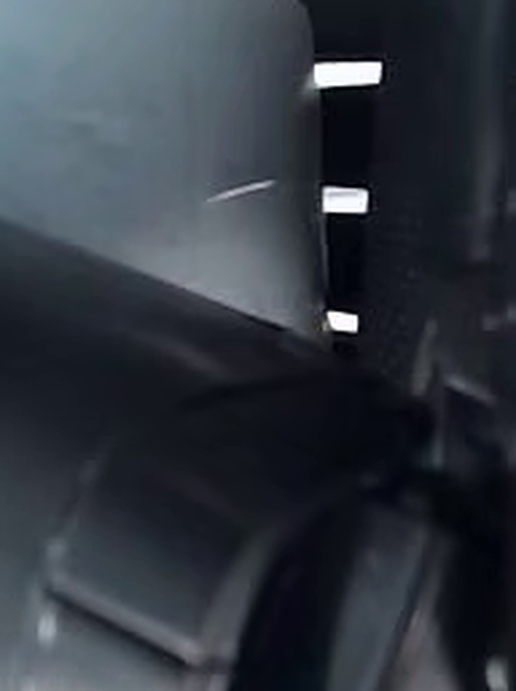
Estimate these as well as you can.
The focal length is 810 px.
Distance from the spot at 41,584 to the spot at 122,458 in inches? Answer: 0.5
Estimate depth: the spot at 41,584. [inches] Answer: 2.5
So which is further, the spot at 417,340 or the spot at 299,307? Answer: spot at 299,307
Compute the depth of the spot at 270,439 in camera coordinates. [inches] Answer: 2.5
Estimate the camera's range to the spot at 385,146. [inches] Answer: 3.2
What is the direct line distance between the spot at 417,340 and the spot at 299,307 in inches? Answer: 2.0
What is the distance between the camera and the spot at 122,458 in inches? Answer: 2.5
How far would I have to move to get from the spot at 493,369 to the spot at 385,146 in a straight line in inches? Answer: 1.2
